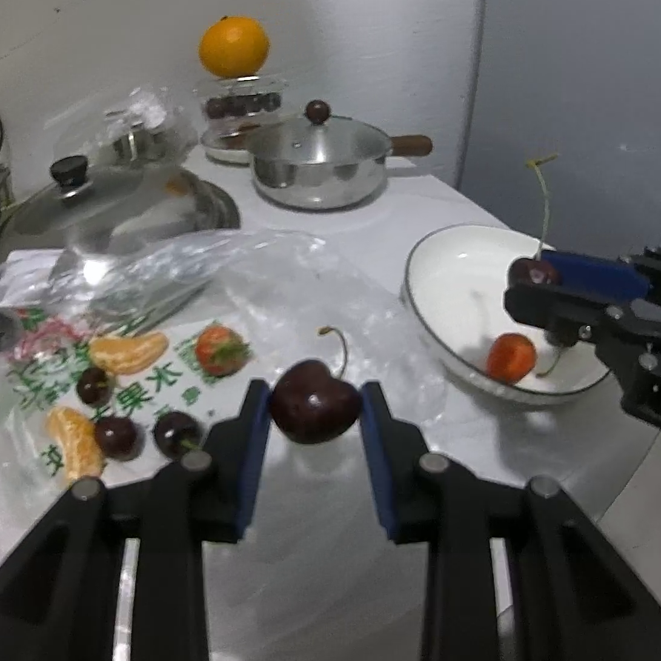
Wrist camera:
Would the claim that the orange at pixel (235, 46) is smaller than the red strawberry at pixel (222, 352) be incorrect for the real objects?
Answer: yes
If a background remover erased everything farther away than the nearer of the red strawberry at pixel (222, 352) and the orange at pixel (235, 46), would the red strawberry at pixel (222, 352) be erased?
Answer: no
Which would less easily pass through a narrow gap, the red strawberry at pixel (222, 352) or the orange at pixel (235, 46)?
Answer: the orange
